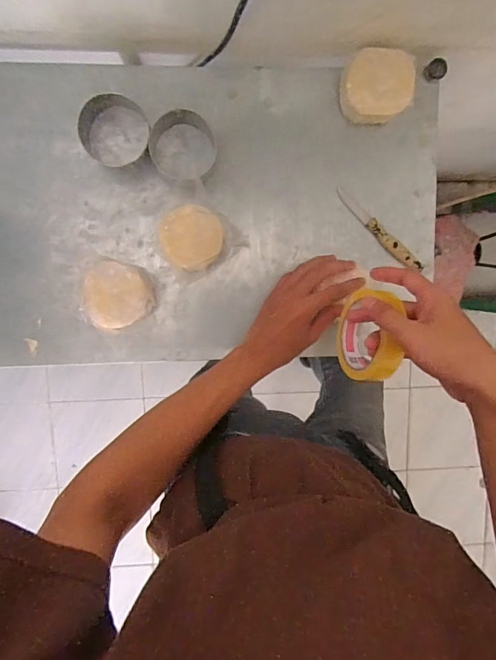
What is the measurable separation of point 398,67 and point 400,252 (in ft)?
0.73

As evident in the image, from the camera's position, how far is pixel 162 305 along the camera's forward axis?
22.31 inches

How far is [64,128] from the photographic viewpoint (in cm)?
53.4

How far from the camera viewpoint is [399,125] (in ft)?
1.81

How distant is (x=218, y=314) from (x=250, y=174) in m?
0.20

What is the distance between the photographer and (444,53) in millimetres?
525

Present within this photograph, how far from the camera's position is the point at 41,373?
1.36 metres

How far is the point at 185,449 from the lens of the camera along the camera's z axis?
0.41 metres

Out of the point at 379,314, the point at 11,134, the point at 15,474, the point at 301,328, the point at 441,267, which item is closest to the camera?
the point at 379,314

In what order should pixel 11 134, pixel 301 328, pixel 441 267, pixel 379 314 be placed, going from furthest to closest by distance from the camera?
pixel 441 267
pixel 11 134
pixel 301 328
pixel 379 314

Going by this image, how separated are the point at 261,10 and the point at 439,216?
77.0cm

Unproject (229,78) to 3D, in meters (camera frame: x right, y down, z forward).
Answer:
(-0.025, -0.327, 0.536)

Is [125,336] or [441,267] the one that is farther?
[441,267]

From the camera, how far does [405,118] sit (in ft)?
1.80

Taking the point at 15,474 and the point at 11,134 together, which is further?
the point at 15,474

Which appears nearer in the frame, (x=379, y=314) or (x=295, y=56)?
(x=379, y=314)

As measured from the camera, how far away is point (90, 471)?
351mm

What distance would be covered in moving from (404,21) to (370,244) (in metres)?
0.27

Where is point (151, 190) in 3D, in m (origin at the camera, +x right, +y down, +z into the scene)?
(-0.130, -0.189, 0.557)

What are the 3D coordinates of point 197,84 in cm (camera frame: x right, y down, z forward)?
(-6.5, -31.9, 53.5)

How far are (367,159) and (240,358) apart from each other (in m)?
0.33

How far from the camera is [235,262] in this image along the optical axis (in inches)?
22.36

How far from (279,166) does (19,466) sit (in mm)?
1361
